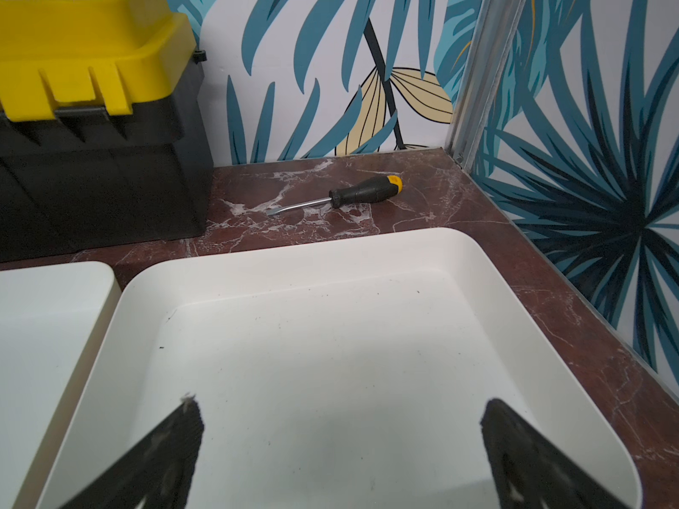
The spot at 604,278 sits thirty centimetres from the camera.
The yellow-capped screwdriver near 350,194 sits thirty-three centimetres from the camera.
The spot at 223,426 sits eighteen centimetres from the camera.
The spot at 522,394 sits nineteen centimetres from the camera.
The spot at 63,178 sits twenty-two centimetres from the camera.
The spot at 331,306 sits twenty-four centimetres from the camera.
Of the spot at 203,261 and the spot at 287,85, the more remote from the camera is the spot at 287,85.
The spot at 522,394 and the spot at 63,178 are thirty-seven centimetres apart.
